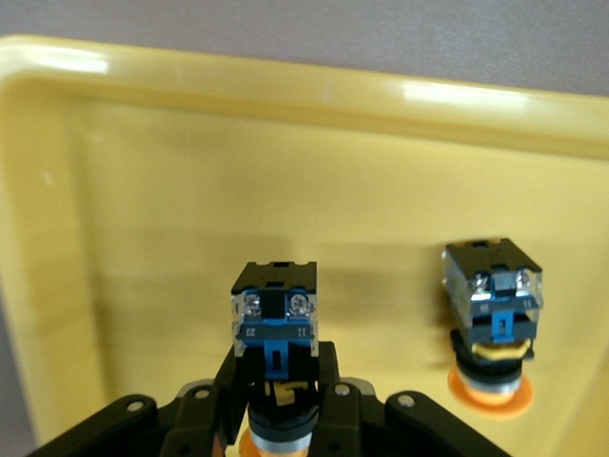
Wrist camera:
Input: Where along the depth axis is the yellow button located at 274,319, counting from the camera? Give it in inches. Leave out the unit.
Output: 5
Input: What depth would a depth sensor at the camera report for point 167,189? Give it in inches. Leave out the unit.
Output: 7
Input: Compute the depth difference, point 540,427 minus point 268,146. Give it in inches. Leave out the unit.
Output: 2
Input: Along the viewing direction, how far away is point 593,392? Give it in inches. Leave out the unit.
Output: 8
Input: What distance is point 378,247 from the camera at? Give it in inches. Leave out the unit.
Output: 7
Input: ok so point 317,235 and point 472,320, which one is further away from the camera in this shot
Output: point 317,235
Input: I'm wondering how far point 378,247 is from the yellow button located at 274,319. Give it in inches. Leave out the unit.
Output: 3
